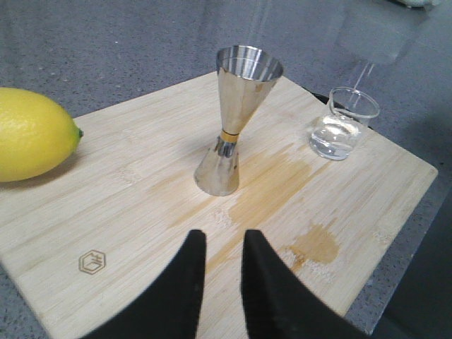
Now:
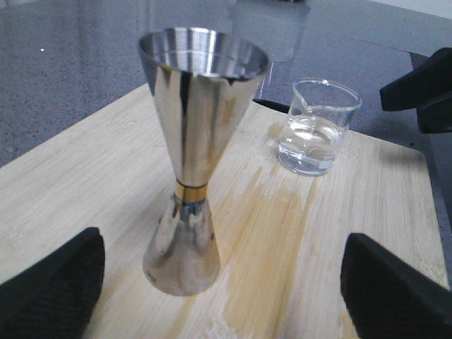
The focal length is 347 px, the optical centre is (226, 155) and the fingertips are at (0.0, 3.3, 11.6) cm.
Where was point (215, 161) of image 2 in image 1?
[244, 122]
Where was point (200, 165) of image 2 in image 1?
[234, 122]
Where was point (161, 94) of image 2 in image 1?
[221, 80]
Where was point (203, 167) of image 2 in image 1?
[236, 123]
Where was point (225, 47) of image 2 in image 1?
[264, 60]
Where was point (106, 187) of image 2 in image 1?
[188, 126]
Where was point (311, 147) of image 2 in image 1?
[332, 138]
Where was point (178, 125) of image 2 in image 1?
[227, 98]
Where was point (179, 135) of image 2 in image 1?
[226, 103]
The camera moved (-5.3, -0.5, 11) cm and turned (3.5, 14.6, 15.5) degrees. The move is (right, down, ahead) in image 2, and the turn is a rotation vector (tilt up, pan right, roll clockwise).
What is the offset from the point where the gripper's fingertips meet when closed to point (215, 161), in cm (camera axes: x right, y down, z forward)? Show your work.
Match in image 1: (244, 122)
Lens distortion: small
With the camera's turn undone = (244, 122) rotated by (-3.5, -14.6, -15.5) degrees = (149, 151)
Disparity in x = 149 − 215 = -66 px
Pixels from centre = 149 − 226 = -77 px
Depth = (focal length × move right − pixels from centre × move ahead) ÷ disparity = (347 × (-5.3) − (-77) × 11) ÷ (-66) = (-1839.1 − (-847)) ÷ (-66) = -992.1 ÷ (-66) = 15.0 cm
Right of the camera = (x − centre x) × depth ÷ focal length = (215 − 226) × 15.0 ÷ 347 = -0.5 cm
Down from the camera = (y − centre y) × depth ÷ focal length = (161 − 155) × 15.0 ÷ 347 = 0.3 cm
From the fingertips = (right, down, depth) − fingertips = (-0.5, 0.3, 15.0) − (0.0, 3.3, 11.6) = (-0.5, -3.0, 3.4) cm
Between the fingers? no
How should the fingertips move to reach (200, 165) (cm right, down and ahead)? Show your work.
Match in image 1: (234, 122)
Lens distortion: small
With the camera's turn undone = (234, 122) rotated by (-3.5, -14.6, -15.5) degrees = (139, 154)
Disparity in x = 139 − 200 = -61 px
Pixels from centre = 139 − 226 = -87 px
Depth = (focal length × move right − pixels from centre × move ahead) ÷ disparity = (347 × (-5.3) − (-87) × 11) ÷ (-61) = (-1839.1 − (-957)) ÷ (-61) = -882.1 ÷ (-61) = 14.5 cm
Right of the camera = (x − centre x) × depth ÷ focal length = (200 − 226) × 14.5 ÷ 347 = -1.1 cm
Down from the camera = (y − centre y) × depth ÷ focal length = (165 − 155) × 14.5 ÷ 347 = 0.4 cm
From the fingertips = (right, down, depth) − fingertips = (-1.1, 0.4, 14.5) − (0.0, 3.3, 11.6) = (-1.1, -2.9, 2.9) cm
Between the fingers? no
